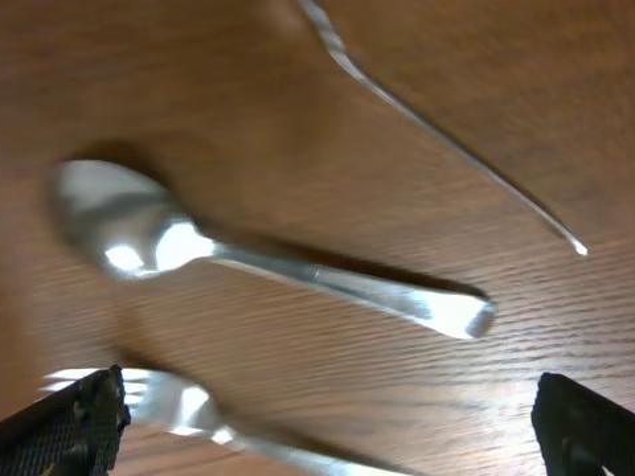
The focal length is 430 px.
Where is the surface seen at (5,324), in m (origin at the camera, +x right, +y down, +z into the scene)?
(-0.133, 0.037, 0.184)

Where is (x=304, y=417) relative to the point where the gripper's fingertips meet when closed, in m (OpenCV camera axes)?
(-0.007, 0.047, 0.099)

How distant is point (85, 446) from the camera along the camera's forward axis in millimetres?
82

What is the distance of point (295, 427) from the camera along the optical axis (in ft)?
0.640

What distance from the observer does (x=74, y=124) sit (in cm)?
16.5

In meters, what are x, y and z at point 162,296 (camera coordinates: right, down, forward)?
(-0.065, 0.025, 0.181)

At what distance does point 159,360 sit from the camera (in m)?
0.188

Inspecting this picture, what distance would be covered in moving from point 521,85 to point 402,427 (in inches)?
6.07

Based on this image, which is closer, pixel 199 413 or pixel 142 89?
pixel 142 89

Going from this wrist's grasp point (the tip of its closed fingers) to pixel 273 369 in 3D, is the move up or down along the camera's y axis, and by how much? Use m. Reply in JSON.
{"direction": "down", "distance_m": 0.023}

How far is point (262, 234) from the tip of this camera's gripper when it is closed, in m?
0.091

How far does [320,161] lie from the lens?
168 millimetres

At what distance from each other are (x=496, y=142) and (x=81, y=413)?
0.159 metres

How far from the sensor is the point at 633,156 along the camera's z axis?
16.7cm

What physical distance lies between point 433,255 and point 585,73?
9.0 cm

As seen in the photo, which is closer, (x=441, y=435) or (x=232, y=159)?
(x=232, y=159)

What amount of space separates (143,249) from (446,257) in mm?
124

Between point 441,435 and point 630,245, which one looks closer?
point 630,245

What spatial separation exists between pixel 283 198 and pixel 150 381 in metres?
0.101

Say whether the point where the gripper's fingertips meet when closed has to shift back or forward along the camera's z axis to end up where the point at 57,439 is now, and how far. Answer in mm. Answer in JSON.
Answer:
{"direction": "back", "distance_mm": 21}

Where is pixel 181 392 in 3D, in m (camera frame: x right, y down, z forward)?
(-0.060, 0.068, 0.191)

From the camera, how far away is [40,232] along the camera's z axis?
0.575ft

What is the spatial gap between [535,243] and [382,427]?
0.346 feet

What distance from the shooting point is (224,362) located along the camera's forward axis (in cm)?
18.8

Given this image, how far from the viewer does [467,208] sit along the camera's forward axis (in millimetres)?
172
